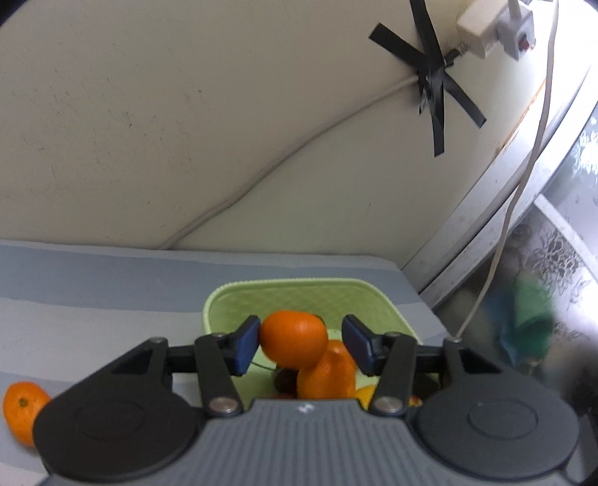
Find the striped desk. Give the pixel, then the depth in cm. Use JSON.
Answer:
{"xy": [93, 299], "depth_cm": 17.2}

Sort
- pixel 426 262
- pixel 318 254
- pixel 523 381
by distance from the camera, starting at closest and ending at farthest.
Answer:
pixel 523 381, pixel 318 254, pixel 426 262

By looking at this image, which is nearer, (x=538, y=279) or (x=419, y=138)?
(x=419, y=138)

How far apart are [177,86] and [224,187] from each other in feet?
0.292

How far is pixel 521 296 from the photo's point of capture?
0.362 meters

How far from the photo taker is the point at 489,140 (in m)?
0.302

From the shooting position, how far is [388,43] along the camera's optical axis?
0.156 m

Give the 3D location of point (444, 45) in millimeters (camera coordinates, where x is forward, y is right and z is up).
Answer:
(165, 121, 185)

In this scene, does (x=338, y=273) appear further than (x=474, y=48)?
Yes

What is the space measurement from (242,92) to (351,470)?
19.1 cm

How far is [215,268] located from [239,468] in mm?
235

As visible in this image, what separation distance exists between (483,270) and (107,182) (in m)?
0.525

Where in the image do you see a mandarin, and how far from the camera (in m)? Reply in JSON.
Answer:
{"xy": [293, 340], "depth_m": 0.128}

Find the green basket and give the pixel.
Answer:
(299,295)

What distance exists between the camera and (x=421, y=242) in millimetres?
432

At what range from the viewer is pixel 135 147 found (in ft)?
0.482

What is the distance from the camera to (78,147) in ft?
0.403

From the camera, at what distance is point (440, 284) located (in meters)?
0.469

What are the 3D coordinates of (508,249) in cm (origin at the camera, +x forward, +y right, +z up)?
(37.9, 34.4, 1.4)

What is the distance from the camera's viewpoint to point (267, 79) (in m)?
0.153
